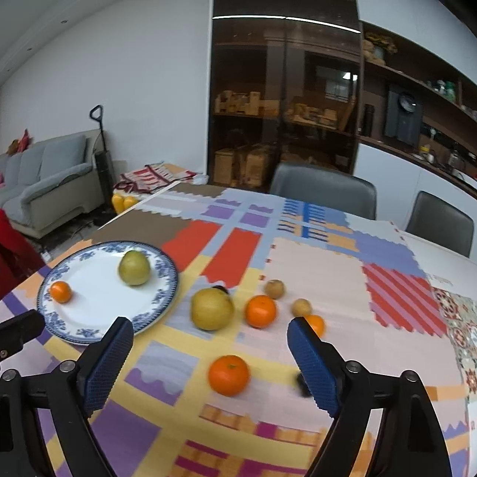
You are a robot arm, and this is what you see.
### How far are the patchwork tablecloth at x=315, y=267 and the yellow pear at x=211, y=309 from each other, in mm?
223 millimeters

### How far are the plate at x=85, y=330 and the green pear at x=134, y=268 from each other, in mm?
103 millimeters

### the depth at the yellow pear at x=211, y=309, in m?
Roughly 0.236 meters.

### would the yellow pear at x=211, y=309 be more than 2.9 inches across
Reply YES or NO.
NO

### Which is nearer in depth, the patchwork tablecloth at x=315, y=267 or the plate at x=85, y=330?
The nearer one is the plate.

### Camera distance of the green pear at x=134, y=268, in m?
The camera is 0.285 meters from the green pear at x=134, y=268.

